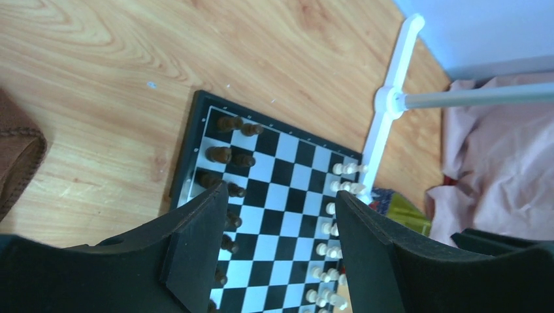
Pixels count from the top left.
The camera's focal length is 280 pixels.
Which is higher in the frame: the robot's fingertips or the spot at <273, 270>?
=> The robot's fingertips
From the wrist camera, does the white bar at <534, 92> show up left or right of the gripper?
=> Right
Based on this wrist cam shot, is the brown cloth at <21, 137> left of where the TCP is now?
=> Yes
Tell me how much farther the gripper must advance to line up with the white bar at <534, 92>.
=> 20.3 cm
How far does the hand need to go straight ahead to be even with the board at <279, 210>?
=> 9.7 cm
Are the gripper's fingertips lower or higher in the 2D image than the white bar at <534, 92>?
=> Lower
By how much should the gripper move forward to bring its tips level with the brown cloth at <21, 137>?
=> 4.8 cm
